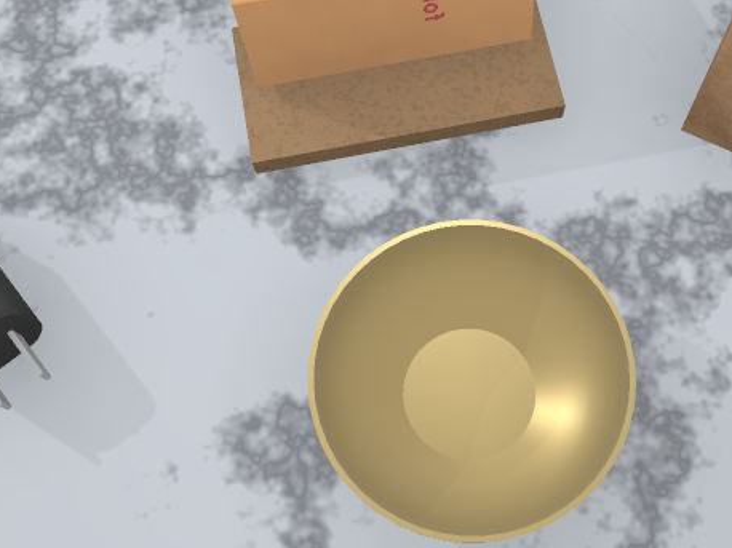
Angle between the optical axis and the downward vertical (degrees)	19 deg
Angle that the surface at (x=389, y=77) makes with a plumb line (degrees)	90 deg
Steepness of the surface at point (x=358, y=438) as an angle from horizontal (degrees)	44 deg
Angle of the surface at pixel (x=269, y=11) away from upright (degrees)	9 deg
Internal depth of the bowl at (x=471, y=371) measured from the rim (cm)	2.7 cm
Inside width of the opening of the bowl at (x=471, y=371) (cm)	8.1 cm
